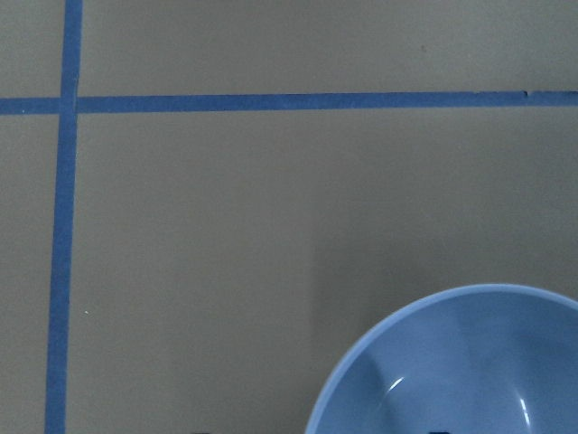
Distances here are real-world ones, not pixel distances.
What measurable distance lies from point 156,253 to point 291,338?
0.277 ft

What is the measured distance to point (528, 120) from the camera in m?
0.246

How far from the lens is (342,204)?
0.764 ft

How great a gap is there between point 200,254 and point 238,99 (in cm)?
9.0

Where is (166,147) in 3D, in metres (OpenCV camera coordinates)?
(-0.068, -0.039, 0.233)

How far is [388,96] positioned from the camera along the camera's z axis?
0.244m

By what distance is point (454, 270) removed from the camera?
0.754 feet

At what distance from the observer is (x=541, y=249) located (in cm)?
23.4

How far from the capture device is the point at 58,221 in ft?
0.733

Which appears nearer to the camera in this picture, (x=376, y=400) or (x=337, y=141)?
(x=376, y=400)

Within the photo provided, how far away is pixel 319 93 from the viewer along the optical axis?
0.796 feet

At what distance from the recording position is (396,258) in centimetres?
23.0

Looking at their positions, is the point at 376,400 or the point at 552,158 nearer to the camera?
the point at 376,400

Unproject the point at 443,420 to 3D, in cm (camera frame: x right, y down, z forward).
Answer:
(7.7, 10.1, 20.9)

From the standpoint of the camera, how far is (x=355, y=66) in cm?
24.7

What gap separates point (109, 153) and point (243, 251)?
92 mm

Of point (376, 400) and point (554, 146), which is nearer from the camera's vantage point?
point (376, 400)

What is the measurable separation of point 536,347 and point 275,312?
0.132 meters

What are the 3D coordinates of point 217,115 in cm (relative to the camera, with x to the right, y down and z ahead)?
(-4.1, -5.9, 23.7)

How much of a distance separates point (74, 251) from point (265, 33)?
6.42 inches

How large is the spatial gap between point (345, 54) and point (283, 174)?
0.270ft
